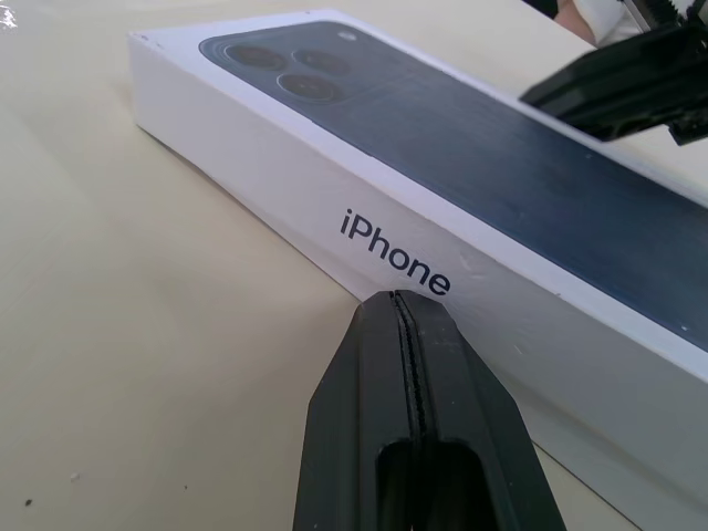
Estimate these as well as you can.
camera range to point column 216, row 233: 116 millimetres.
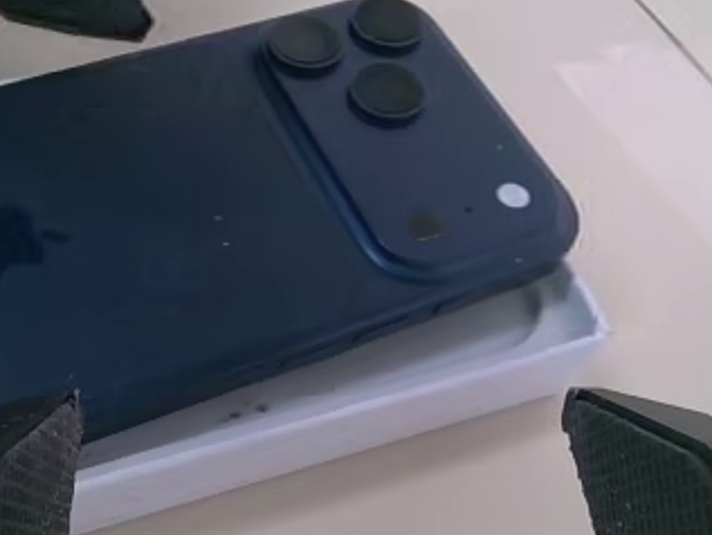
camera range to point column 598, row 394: 101 millimetres.
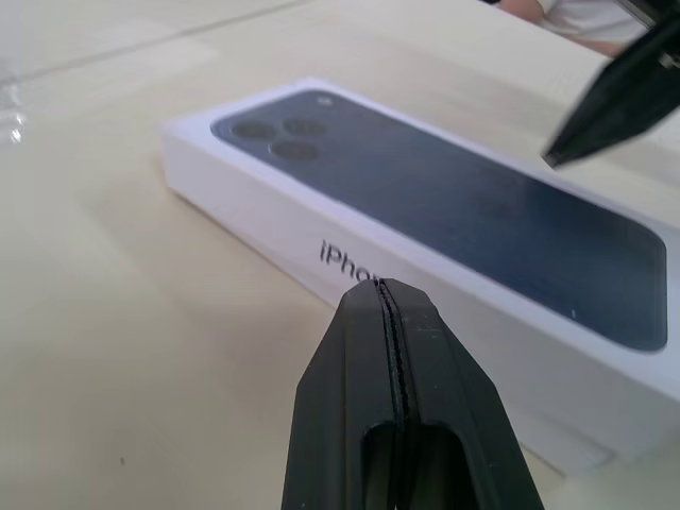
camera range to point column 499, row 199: 141 millimetres.
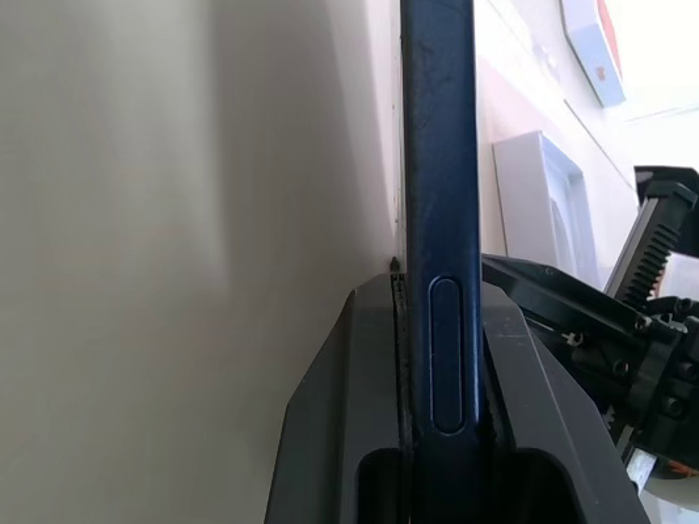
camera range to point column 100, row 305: 78 millimetres.
